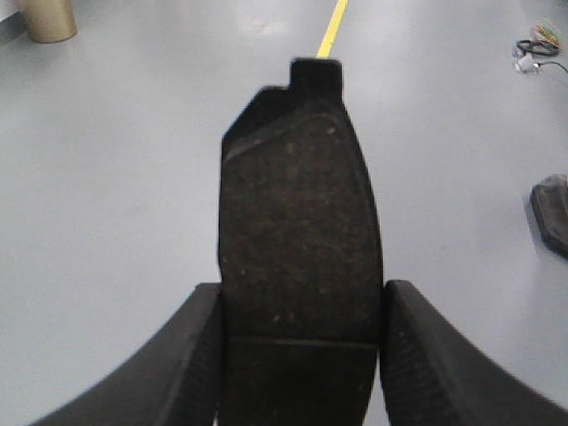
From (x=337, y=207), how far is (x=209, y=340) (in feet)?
0.143

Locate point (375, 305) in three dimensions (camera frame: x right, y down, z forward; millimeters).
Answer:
(22, 22, 127)

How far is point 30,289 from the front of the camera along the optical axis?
148.4cm

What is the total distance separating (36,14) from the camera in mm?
2688

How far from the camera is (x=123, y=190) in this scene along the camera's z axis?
1.795 metres

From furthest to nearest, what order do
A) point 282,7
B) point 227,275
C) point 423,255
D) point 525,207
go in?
point 282,7
point 525,207
point 423,255
point 227,275

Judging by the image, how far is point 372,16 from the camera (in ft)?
9.715

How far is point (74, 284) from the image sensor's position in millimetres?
1489

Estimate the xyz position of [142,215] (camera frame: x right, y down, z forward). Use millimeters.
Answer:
(-443, 8, 1694)

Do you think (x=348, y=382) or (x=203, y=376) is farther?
(x=348, y=382)

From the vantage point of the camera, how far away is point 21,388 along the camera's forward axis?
49.56 inches

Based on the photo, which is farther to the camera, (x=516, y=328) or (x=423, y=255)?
(x=423, y=255)

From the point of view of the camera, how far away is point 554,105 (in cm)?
213.7

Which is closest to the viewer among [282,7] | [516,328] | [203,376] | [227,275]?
[203,376]

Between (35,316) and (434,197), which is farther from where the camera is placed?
(434,197)

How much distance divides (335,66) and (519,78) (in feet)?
8.191

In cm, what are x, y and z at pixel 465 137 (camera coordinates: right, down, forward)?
(68.5, -28.4, 198.2)

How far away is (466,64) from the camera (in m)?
2.458

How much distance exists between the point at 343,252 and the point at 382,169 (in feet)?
5.787

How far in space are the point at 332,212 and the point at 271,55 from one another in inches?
101.78

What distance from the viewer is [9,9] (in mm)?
2760

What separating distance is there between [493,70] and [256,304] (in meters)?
2.551

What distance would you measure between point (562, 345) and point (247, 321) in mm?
1364
